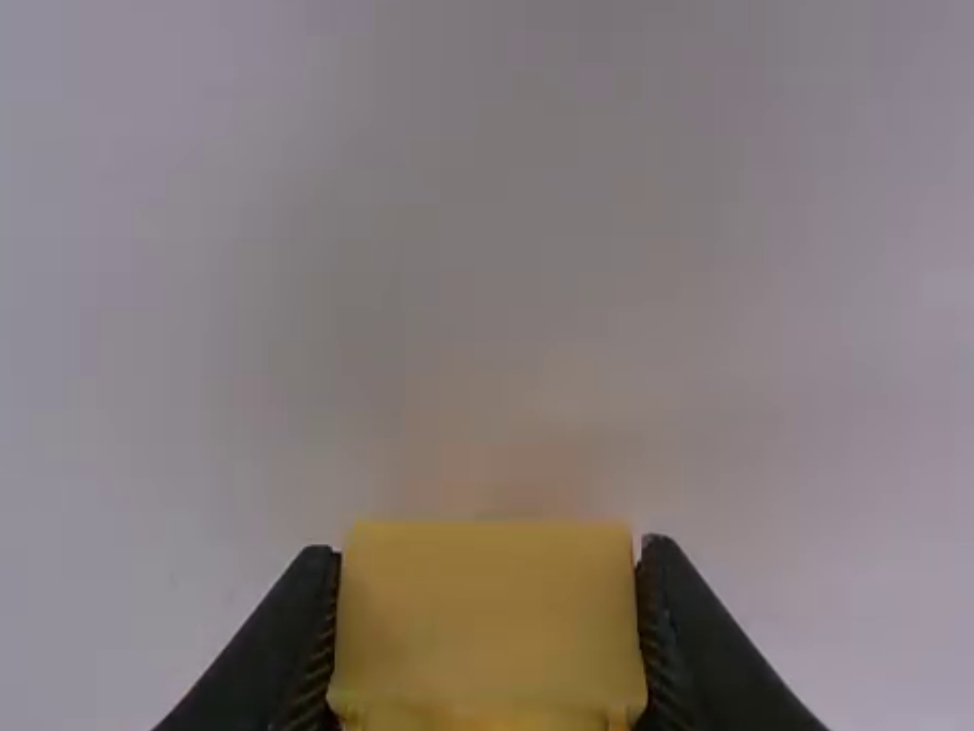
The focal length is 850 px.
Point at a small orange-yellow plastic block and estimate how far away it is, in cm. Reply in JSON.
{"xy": [485, 635], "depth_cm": 8.4}
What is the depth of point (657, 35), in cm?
9.8
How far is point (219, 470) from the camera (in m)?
0.12
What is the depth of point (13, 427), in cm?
11.5
